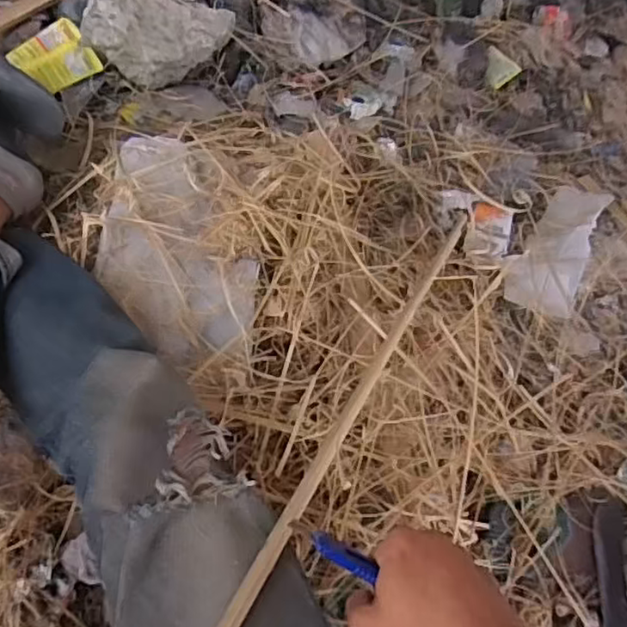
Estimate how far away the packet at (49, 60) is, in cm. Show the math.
Endpoints: (15, 67), (76, 26)
Real size ≈ 12.1 cm
Size in the image = √((76 - 15)² + (67 - 26)²) = 73 px
Focal length ≈ 620 px
Depth = focal length · real size / size in the image = 620 · 12.1 / 73 = 102.8 cm
